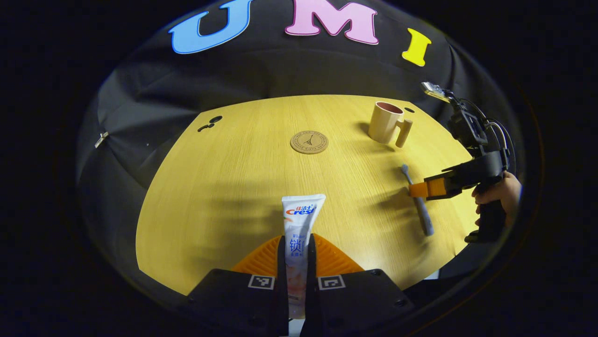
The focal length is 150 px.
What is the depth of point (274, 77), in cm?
46.4
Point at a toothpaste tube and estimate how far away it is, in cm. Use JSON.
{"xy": [301, 220], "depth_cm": 14.3}
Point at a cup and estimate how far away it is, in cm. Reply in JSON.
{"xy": [386, 122], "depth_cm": 29.4}
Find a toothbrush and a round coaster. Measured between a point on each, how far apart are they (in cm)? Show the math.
Toothbrush: at (418, 201), depth ≈ 22.7 cm
Round coaster: at (309, 142), depth ≈ 35.5 cm
Difference in the image plane ≈ 26.4 cm
Depth difference = 35.5 - 22.7 = 12.8 cm
Total distance = sqrt(difference in the image plane^2 + depth difference^2) = sqrt(26.4^2 + 12.8^2) = 29.3 cm
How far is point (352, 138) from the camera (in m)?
0.369
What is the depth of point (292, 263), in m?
0.107
